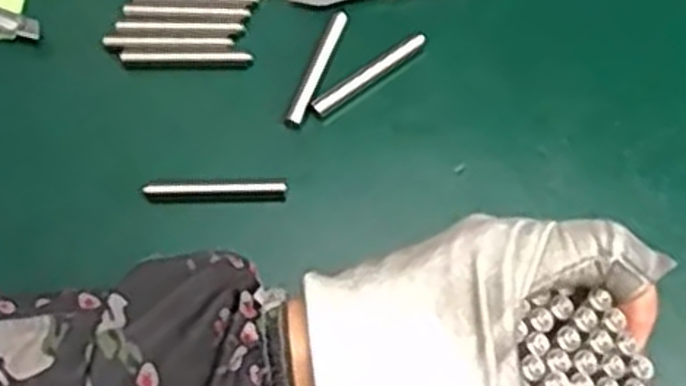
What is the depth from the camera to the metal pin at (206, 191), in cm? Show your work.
Edge pixels: (141, 193), (287, 191)
Physical size across the line of sight ≈ 6.0 cm
Apparent size = sqrt((287 - 141)^2 + (193 - 191)^2) = 146 px
Focal length ≈ 950 px
Depth = focal length * physical size / apparent size = 950 * 6.0 / 146 = 39.0 cm
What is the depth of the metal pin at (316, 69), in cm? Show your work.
Edge pixels: (342, 10), (290, 127)
Physical size across the line of sight ≈ 5.6 cm
Apparent size = sqrt((342 - 290)^2 + (127 - 10)^2) = 128 px
Depth = focal length * physical size / apparent size = 950 * 5.6 / 128 = 41.6 cm
